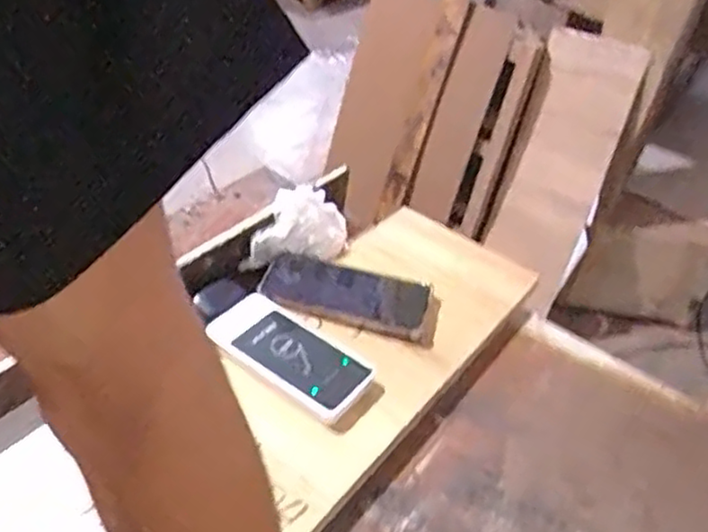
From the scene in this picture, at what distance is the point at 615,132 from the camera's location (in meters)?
1.484

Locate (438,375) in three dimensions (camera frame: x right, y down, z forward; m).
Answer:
(0.079, 0.101, 0.655)

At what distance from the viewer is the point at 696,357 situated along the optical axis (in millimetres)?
1874

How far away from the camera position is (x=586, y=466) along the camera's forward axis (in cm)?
61.9

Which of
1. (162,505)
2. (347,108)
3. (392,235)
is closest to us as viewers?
(162,505)

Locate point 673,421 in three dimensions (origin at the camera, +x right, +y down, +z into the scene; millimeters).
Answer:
(302, 146, 668)

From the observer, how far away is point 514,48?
1.588 metres

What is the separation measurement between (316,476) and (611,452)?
0.896 ft

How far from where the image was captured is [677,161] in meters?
2.064

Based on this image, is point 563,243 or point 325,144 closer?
point 563,243

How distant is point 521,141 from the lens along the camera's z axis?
1684mm

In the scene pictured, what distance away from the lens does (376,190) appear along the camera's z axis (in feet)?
6.508

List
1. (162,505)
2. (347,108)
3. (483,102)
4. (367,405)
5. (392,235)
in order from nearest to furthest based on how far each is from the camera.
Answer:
(162,505), (367,405), (392,235), (483,102), (347,108)

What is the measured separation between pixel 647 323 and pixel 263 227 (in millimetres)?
1491

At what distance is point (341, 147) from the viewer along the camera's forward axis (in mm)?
2094

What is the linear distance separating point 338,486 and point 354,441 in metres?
0.041

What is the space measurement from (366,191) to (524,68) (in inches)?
23.27

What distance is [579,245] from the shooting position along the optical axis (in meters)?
1.785

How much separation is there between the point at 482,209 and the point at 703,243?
54.5 centimetres

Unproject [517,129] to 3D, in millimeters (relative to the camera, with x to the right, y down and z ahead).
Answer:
(389, -325, 1687)

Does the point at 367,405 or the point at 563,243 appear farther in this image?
the point at 563,243

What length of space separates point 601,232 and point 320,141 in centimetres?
87.7

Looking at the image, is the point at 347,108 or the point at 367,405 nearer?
the point at 367,405
